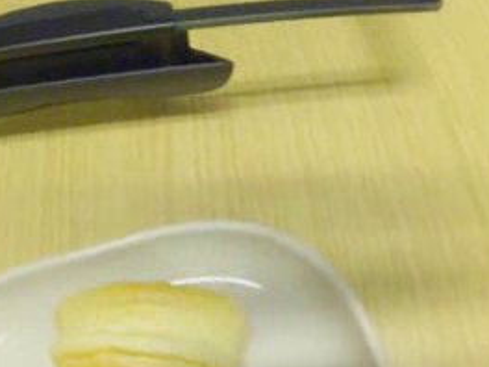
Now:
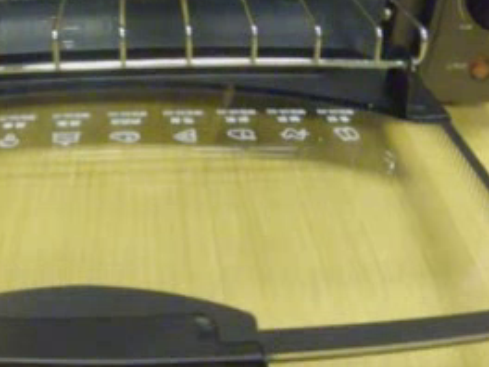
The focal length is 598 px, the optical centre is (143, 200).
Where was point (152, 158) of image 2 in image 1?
out of view
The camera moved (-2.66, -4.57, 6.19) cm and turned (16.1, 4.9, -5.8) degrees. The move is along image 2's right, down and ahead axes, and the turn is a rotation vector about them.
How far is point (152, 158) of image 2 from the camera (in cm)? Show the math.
Match in image 1: out of view, so can't triangulate
Depth ≈ 23.4 cm
